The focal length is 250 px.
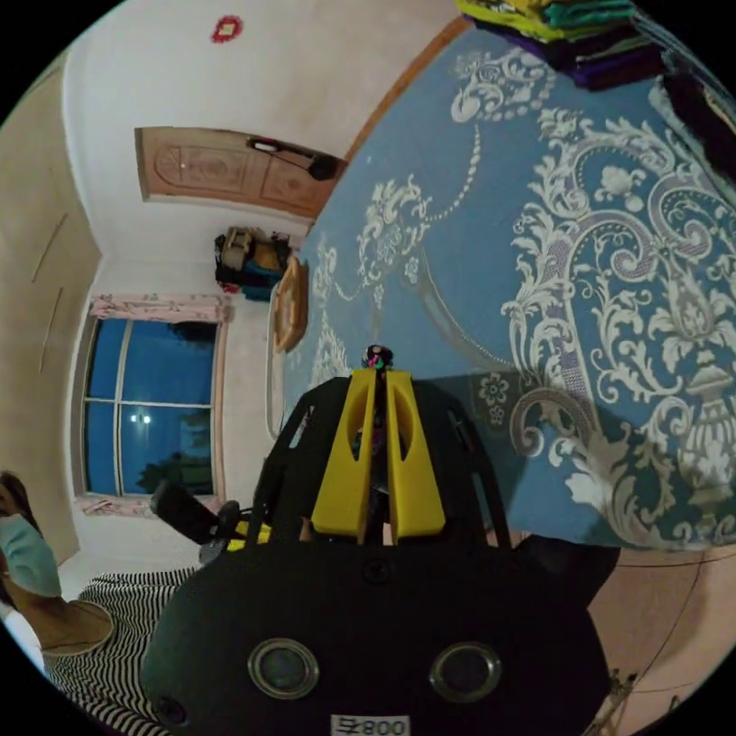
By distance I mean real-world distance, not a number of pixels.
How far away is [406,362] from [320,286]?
0.895 metres

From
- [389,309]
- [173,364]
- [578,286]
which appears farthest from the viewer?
[173,364]

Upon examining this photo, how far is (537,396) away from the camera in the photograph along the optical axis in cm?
34.2

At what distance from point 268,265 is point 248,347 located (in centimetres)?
165.2

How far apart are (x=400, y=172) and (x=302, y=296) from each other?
101.4 centimetres

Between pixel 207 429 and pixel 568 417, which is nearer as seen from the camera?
pixel 568 417

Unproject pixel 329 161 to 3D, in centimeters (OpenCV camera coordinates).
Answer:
(-57.0, -291.2, 288.2)

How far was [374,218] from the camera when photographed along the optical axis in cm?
86.3

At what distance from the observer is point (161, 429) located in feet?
13.236

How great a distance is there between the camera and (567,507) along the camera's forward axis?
26.4cm

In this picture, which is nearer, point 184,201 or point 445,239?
point 445,239

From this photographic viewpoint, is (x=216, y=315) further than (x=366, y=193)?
Yes

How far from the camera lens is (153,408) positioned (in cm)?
404.7

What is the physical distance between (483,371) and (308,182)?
14.240 feet

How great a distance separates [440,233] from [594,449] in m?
0.558

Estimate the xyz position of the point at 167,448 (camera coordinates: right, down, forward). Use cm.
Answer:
(-405.5, 156.0, 401.9)

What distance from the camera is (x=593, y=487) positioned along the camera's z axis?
23.6 centimetres

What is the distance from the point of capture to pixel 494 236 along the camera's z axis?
0.422 meters

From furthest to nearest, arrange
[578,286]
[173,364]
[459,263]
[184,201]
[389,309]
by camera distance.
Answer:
[173,364]
[184,201]
[389,309]
[459,263]
[578,286]

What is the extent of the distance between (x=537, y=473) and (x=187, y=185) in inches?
203.24

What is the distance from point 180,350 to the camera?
4445 millimetres

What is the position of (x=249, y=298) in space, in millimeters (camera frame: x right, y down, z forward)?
(-2487, -1470, 4897)

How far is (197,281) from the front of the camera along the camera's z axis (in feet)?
15.053
